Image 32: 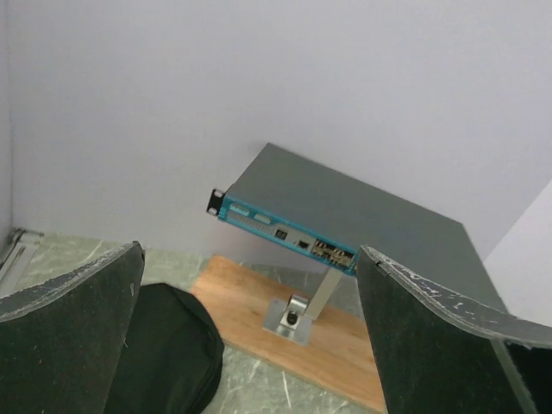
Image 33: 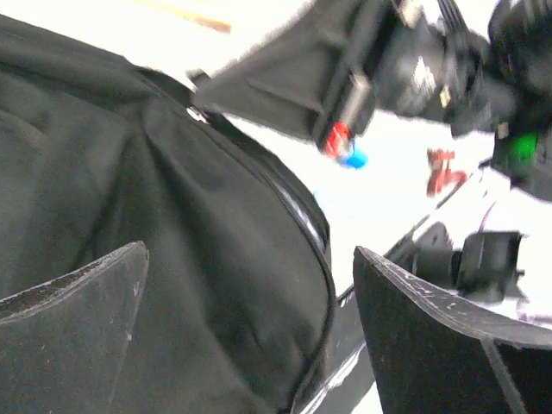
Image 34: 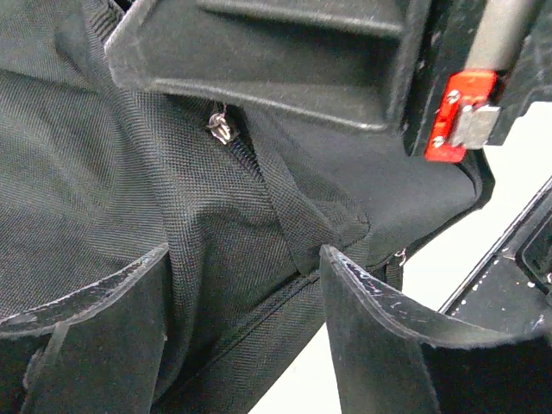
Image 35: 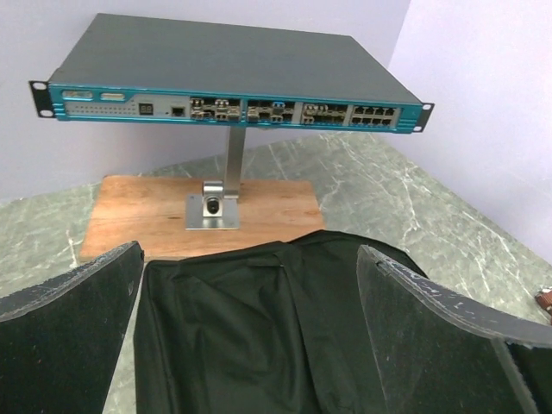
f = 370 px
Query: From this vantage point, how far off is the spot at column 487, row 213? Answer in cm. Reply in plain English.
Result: The spot at column 487, row 213 lies at roughly 87 cm from the camera.
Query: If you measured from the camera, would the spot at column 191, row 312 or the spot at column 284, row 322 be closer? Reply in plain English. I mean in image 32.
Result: Of the spot at column 191, row 312 and the spot at column 284, row 322, the camera is closer to the spot at column 191, row 312.
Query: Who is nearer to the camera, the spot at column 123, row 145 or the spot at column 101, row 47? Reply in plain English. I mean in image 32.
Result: Comparing the spot at column 123, row 145 with the spot at column 101, row 47, the nearer to the camera is the spot at column 101, row 47.
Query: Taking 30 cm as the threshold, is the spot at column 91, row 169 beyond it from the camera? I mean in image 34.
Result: nope
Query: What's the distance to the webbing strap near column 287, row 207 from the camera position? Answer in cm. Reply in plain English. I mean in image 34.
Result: The distance between the lens and the webbing strap near column 287, row 207 is 14 cm.
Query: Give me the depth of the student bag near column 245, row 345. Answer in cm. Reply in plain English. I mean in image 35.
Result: From the lens, the student bag near column 245, row 345 is about 44 cm away.
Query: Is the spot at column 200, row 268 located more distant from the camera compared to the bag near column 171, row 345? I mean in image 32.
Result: yep
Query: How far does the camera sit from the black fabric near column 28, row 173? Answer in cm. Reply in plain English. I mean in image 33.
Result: The distance between the lens and the black fabric near column 28, row 173 is 21 cm.
